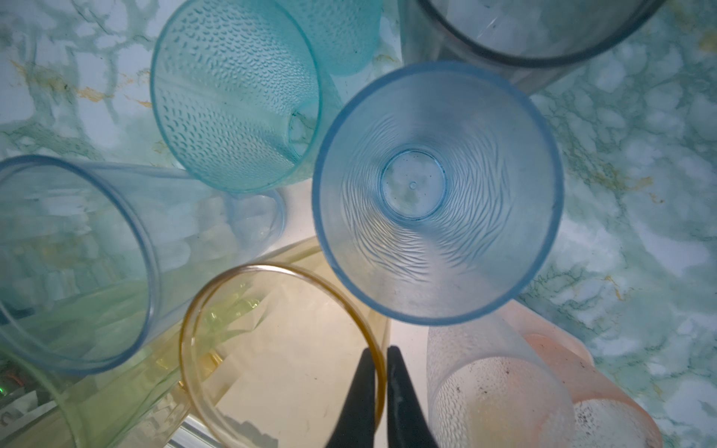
Question: Needed: the hand-frame displacement taking the fingertips to the tall translucent blue plastic tumbler at (x=437, y=193). Answer in cm.
Answer: Right by 5.4 centimetres, then up by 0.6 centimetres, then forward by 14.3 centimetres.

